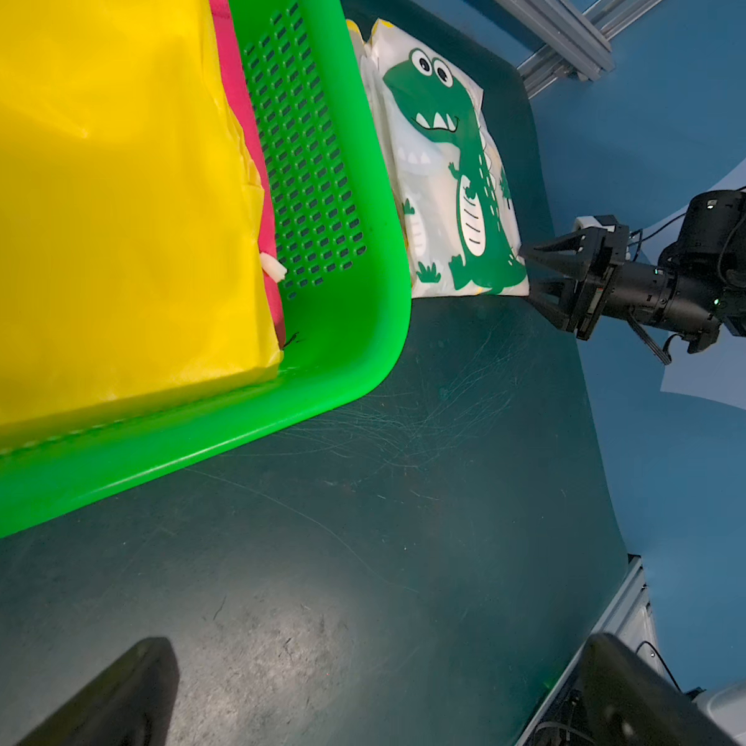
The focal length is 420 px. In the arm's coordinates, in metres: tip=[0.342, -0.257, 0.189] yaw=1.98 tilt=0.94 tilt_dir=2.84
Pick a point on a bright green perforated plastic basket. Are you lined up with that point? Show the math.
Bright green perforated plastic basket: at (345, 322)
Where the gripper would land if it went straight down: (166, 539)
Error right in the picture ≈ 0.067 m
Error up in the picture ≈ 0.111 m
Picture right, in the arm's axes = (cos(yaw), sin(yaw)) = (cos(1.98), sin(1.98)) = (-0.398, 0.917)
Picture up, in the arm's axes = (-sin(yaw), cos(yaw)) = (-0.917, -0.398)
Move = error right × picture right + error up × picture up = 0.067 × (-0.398, 0.917) + 0.111 × (-0.917, -0.398) = (-0.128, 0.017) m
New position = tip + move = (0.342, -0.257) + (-0.128, 0.017) = (0.214, -0.240) m
Length of the move = √((-0.128)² + 0.017²) = 0.129 m
Lined up (within 0.02 m)? 0.129 ≥ 0.02, so no
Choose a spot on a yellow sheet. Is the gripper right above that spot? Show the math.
Yellow sheet: at (26, 182)
Where the gripper would land if it went straight down: (166, 539)
Error right in the picture ≈ -0.074 m
Error up in the picture ≈ 0.120 m
Picture right, in the arm's axes = (cos(yaw), sin(yaw)) = (cos(1.98), sin(1.98)) = (-0.398, 0.917)
Picture up, in the arm's axes = (-sin(yaw), cos(yaw)) = (-0.917, -0.398)
Move = error right × picture right + error up × picture up = -0.074 × (-0.398, 0.917) + 0.120 × (-0.917, -0.398) = (-0.081, -0.116) m
New position = tip + move = (0.342, -0.257) + (-0.081, -0.116) = (0.261, -0.373) m
Length of the move = √((-0.081)² + (-0.116)²) = 0.141 m
Lined up (within 0.02 m)? 0.141 ≥ 0.02, so no
